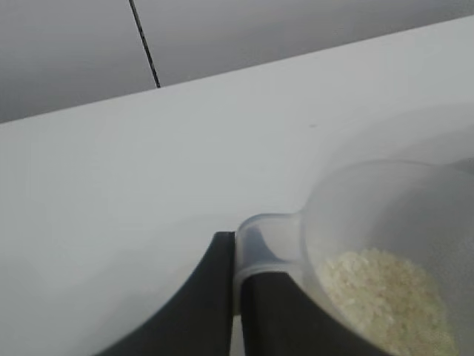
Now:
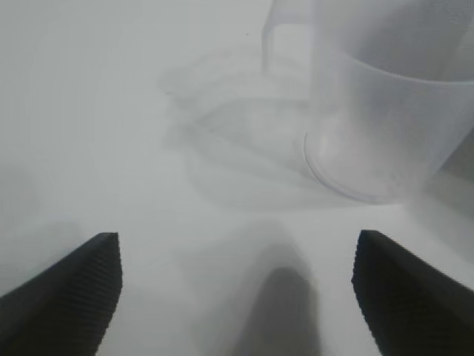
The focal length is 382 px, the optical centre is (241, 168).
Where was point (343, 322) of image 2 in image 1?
out of view
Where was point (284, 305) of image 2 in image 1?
out of view
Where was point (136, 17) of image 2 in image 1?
[107, 221]
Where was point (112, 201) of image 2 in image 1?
out of view
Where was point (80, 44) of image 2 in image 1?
[39, 264]
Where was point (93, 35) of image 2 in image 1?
[56, 251]
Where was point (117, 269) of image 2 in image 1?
on the gripper
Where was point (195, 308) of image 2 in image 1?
out of view
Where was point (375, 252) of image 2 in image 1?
on the gripper
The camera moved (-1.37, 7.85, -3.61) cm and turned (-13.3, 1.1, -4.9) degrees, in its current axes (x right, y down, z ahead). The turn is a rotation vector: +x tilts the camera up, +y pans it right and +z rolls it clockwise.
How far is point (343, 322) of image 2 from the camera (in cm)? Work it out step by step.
In image 1: out of view, so can't triangulate
Estimated depth ≈ 15.2 cm
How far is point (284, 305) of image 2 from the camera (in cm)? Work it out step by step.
In image 1: out of view, so can't triangulate
Estimated depth ≈ 15.7 cm
